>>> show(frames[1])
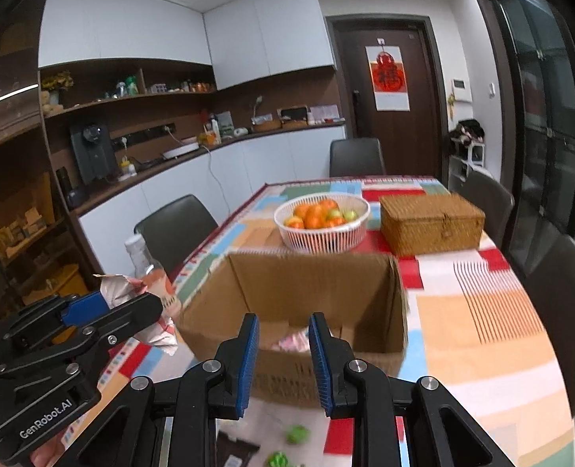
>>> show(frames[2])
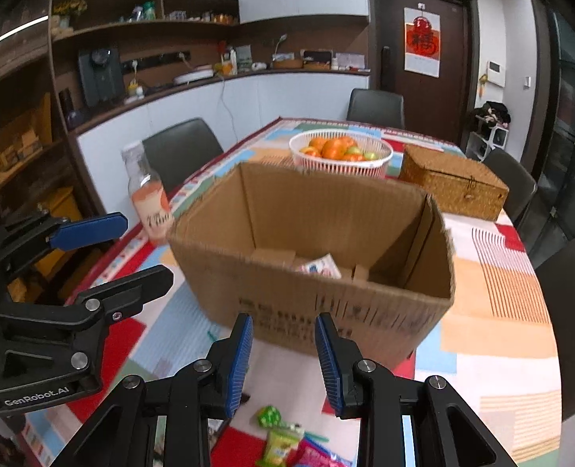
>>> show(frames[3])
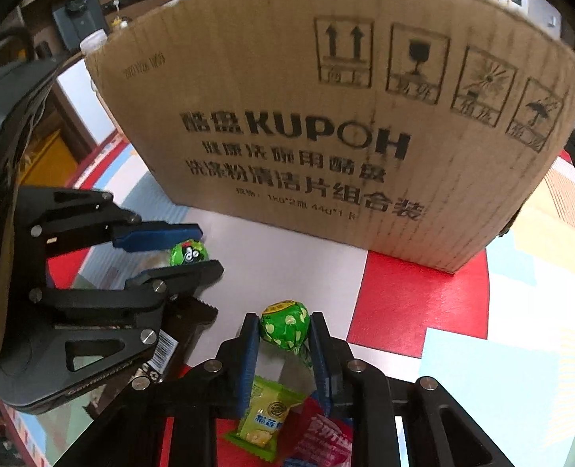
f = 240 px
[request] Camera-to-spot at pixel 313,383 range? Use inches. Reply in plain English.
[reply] The distance from the camera to the spot at pixel 313,383 comes out to 4.6 inches.
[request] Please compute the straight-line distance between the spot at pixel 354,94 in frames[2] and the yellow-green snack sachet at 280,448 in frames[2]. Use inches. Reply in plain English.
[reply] A straight line from the spot at pixel 354,94 in frames[2] to the yellow-green snack sachet at 280,448 in frames[2] would be 71.7 inches long.
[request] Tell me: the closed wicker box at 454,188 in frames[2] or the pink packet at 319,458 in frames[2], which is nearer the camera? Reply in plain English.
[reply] Comparing the closed wicker box at 454,188 in frames[2] and the pink packet at 319,458 in frames[2], the smaller distance from the camera belongs to the pink packet.
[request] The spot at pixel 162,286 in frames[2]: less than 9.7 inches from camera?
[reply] Yes
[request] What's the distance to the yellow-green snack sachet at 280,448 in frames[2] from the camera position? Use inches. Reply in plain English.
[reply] Looking through the camera, the yellow-green snack sachet at 280,448 in frames[2] is about 6.5 inches away.
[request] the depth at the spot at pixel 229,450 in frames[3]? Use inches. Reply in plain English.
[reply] Along the camera's viewing axis, the spot at pixel 229,450 in frames[3] is 3.8 inches out.
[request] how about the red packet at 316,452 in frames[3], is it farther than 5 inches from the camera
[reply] No
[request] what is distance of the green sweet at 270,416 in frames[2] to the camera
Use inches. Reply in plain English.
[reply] Measured from the camera, the green sweet at 270,416 in frames[2] is 7.3 inches away.
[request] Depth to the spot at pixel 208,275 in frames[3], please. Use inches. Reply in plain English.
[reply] From where the picture was taken, the spot at pixel 208,275 in frames[3] is about 5.5 inches away.
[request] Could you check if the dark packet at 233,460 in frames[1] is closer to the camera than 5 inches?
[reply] No
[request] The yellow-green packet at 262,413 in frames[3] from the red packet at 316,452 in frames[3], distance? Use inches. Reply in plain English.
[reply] Straight-line distance, the yellow-green packet at 262,413 in frames[3] to the red packet at 316,452 in frames[3]: 1.4 inches.
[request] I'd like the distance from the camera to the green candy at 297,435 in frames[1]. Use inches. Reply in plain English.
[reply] From where the picture was taken, the green candy at 297,435 in frames[1] is about 8.7 inches away.
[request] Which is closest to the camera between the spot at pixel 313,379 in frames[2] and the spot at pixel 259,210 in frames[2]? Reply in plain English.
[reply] Of the spot at pixel 313,379 in frames[2] and the spot at pixel 259,210 in frames[2], nearest the camera position is the spot at pixel 313,379 in frames[2].
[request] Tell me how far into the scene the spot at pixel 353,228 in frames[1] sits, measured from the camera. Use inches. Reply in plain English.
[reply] Looking through the camera, the spot at pixel 353,228 in frames[1] is about 21.3 inches away.
